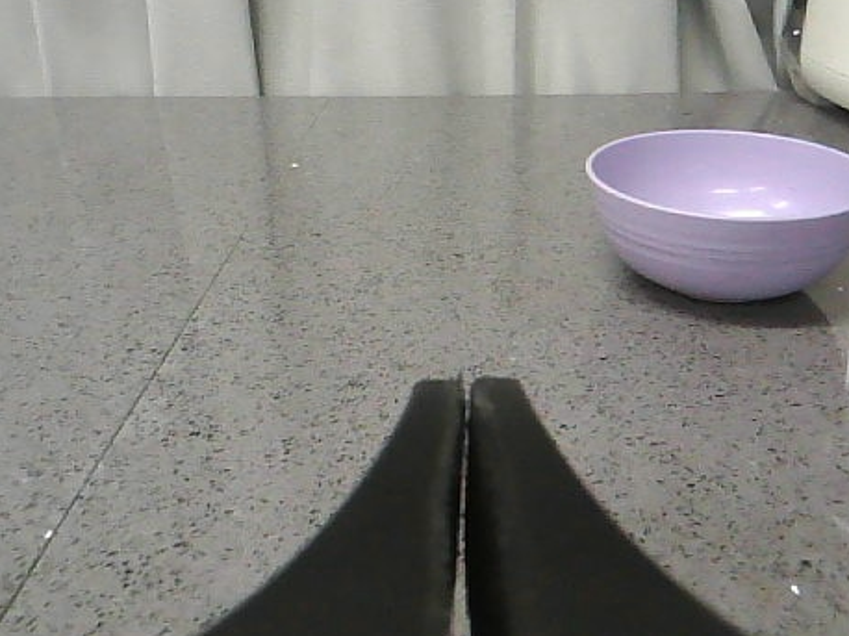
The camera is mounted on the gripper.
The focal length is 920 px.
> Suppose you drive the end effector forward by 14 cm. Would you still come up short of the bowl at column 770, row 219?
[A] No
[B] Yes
B
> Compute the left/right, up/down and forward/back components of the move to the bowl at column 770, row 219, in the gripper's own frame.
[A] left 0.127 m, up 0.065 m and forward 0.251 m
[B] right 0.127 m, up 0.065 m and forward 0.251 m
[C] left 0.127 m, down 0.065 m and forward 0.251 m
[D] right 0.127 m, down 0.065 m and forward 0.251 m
D
